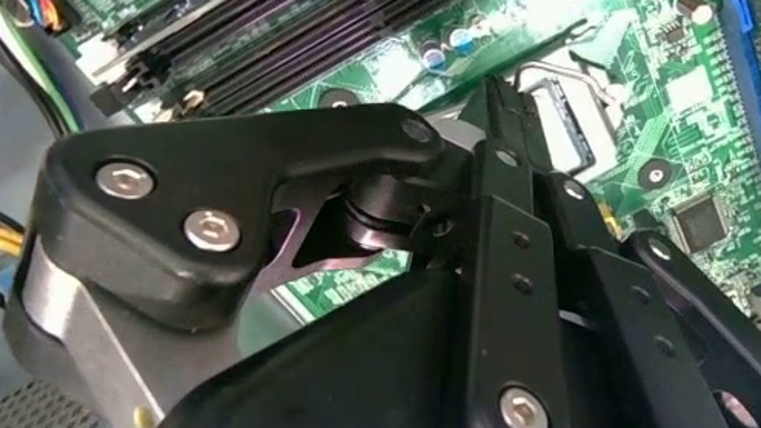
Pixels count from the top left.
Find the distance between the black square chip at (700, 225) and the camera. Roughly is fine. 22 cm
